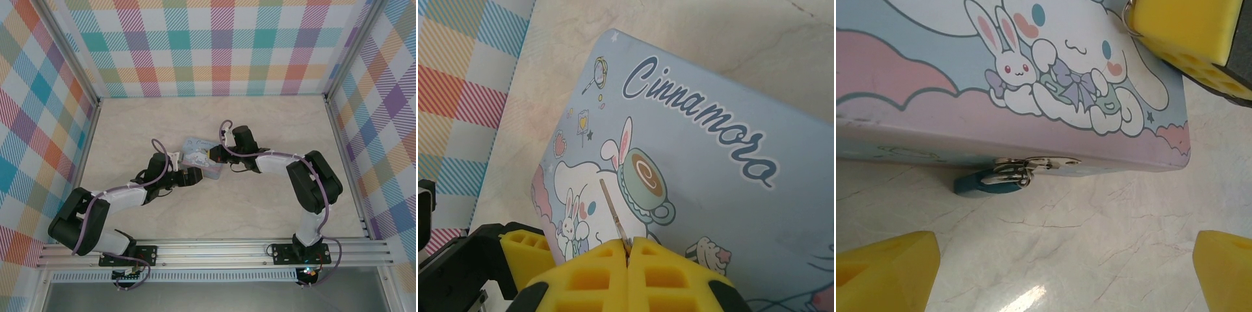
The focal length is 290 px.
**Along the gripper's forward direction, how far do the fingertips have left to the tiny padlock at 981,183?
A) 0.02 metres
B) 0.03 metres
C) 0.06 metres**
B

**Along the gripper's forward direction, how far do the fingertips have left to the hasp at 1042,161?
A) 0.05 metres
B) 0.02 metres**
B

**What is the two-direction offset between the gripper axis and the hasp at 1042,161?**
Left 0.01 metres and up 0.02 metres

